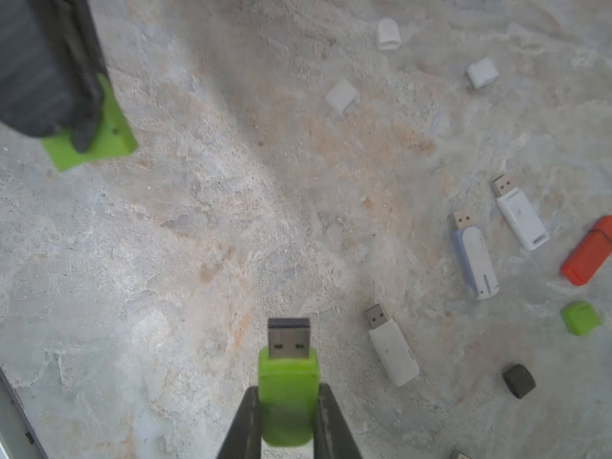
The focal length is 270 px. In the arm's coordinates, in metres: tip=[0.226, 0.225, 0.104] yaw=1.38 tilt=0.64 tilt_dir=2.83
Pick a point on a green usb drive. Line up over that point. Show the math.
Green usb drive: at (288, 367)
Spot straight below the gripper: (288, 396)
Error right in the image: about -0.001 m
Error up in the image: about 0.013 m
Image right, in the arm's axes = (cos(yaw), sin(yaw)) = (cos(1.38), sin(1.38)) = (0.190, 0.982)
Image up, in the arm's axes = (-sin(yaw), cos(yaw)) = (-0.982, 0.190)
Move = error right * image right + error up * image up = -0.001 * (0.190, 0.982) + 0.013 * (-0.982, 0.190) = (-0.013, 0.001) m
New position = tip + move = (0.226, 0.225) + (-0.013, 0.001) = (0.213, 0.226) m
Distance to move = sqrt((-0.013)^2 + 0.001^2) = 0.013 m
Lined up before moving (within 0.02 m)? 0.013 < 0.02, so yes
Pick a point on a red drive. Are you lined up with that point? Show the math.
Red drive: at (606, 235)
Spot straight below the gripper: (288, 396)
Error right in the image: about 0.245 m
Error up in the image: about 0.075 m
Image right, in the arm's axes = (cos(yaw), sin(yaw)) = (cos(1.38), sin(1.38)) = (0.190, 0.982)
Image up, in the arm's axes = (-sin(yaw), cos(yaw)) = (-0.982, 0.190)
Move = error right * image right + error up * image up = 0.245 * (0.190, 0.982) + 0.075 * (-0.982, 0.190) = (-0.027, 0.255) m
New position = tip + move = (0.226, 0.225) + (-0.027, 0.255) = (0.199, 0.480) m
Distance to move = sqrt((-0.027)^2 + 0.255^2) = 0.256 m
Lined up (within 0.02 m)? 0.256 >= 0.02, so no
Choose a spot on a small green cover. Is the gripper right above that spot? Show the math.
Small green cover: at (579, 314)
Spot straight below the gripper: (288, 396)
Error right in the image: about 0.220 m
Error up in the image: about 0.020 m
Image right, in the arm's axes = (cos(yaw), sin(yaw)) = (cos(1.38), sin(1.38)) = (0.190, 0.982)
Image up, in the arm's axes = (-sin(yaw), cos(yaw)) = (-0.982, 0.190)
Move = error right * image right + error up * image up = 0.220 * (0.190, 0.982) + 0.020 * (-0.982, 0.190) = (0.022, 0.220) m
New position = tip + move = (0.226, 0.225) + (0.022, 0.220) = (0.248, 0.445) m
Distance to move = sqrt(0.022^2 + 0.220^2) = 0.221 m
Lined up (within 0.02 m)? 0.221 >= 0.02, so no
